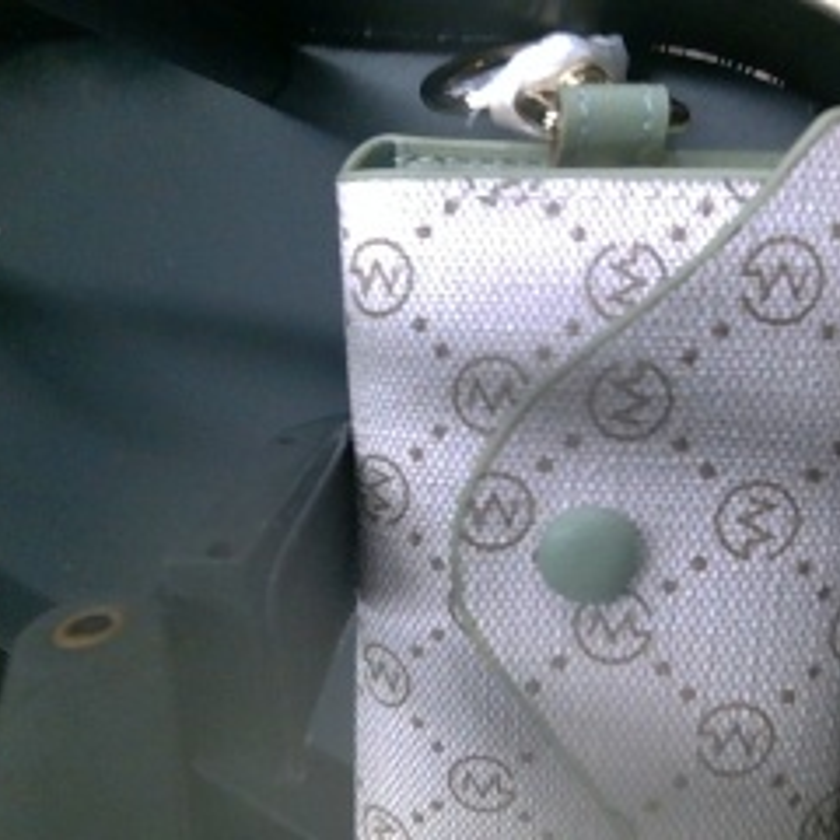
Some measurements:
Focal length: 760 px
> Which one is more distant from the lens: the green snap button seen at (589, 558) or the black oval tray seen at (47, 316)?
black oval tray
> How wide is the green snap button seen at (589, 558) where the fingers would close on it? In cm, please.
1.1
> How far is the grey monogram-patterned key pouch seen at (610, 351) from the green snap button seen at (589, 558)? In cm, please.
2.1
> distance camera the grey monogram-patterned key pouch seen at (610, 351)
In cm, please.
7.3
